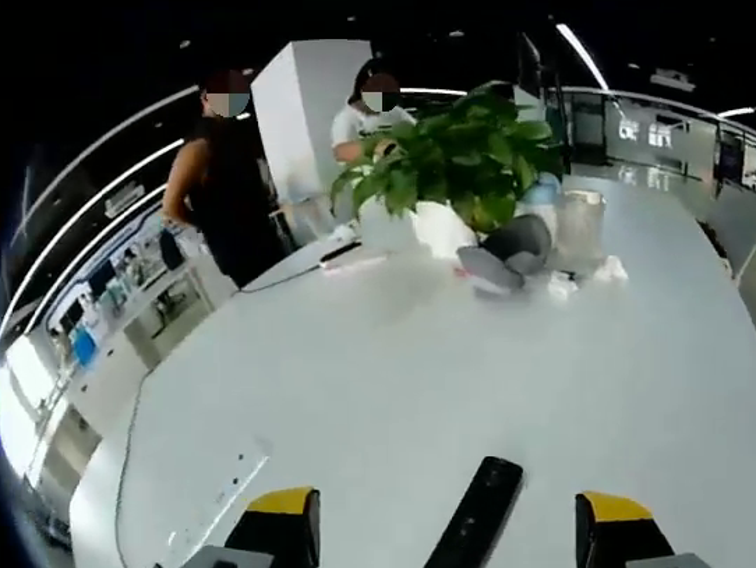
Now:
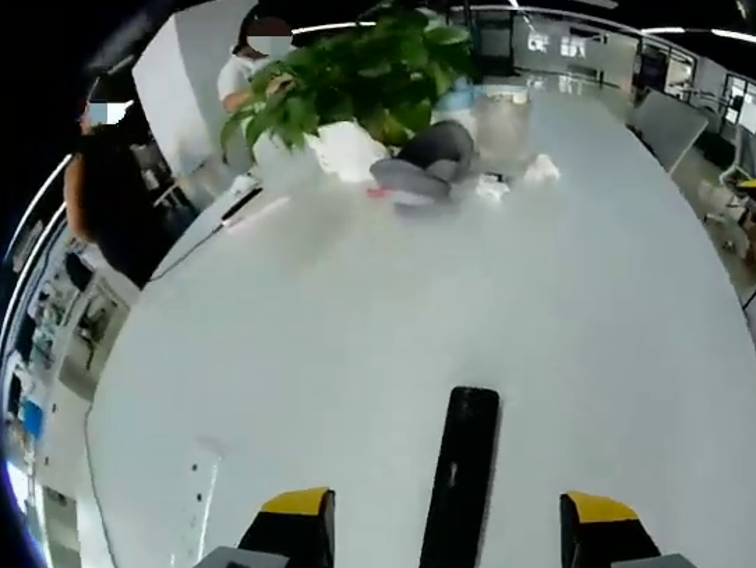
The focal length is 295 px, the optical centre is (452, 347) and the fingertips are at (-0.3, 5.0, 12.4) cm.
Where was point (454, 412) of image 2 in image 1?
[481, 476]
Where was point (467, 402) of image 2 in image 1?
[496, 470]
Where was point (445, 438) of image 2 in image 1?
[467, 496]
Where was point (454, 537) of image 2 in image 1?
out of view
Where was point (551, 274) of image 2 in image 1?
[599, 372]
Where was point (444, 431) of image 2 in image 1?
[467, 490]
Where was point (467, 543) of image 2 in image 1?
out of view
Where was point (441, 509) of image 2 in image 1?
[445, 551]
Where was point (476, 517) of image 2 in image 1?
[473, 565]
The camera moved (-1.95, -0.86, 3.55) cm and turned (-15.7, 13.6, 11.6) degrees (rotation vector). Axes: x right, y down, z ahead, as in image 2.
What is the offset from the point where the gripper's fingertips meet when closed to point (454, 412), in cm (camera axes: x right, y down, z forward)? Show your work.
In image 1: (481, 476)
Lens distortion: too large to triangulate
Depth by eye ≈ 21.3 cm
Right of the camera = (x - centre x) * depth / focal length = (454 - 452) * 21.3 / 295 = 0.1 cm
Down from the camera = (y - centre y) * depth / focal length = (412 - 347) * 21.3 / 295 = 4.7 cm
From the fingertips = (right, down, depth) - fingertips = (0.1, 4.7, 21.3) - (-0.3, 5.0, 12.4) = (0.4, -0.3, 8.9) cm
Between the fingers? no
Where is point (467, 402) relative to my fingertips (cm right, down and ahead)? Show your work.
In image 1: (496, 470)
Lens distortion: too large to triangulate
Depth by eye ≈ 21.5 cm
Right of the camera = (x - centre x) * depth / focal length = (467 - 452) * 21.5 / 295 = 1.1 cm
Down from the camera = (y - centre y) * depth / focal length = (402 - 347) * 21.5 / 295 = 4.0 cm
From the fingertips = (right, down, depth) - fingertips = (1.1, 4.0, 21.5) - (-0.3, 5.0, 12.4) = (1.4, -1.0, 9.1) cm
Between the fingers? no
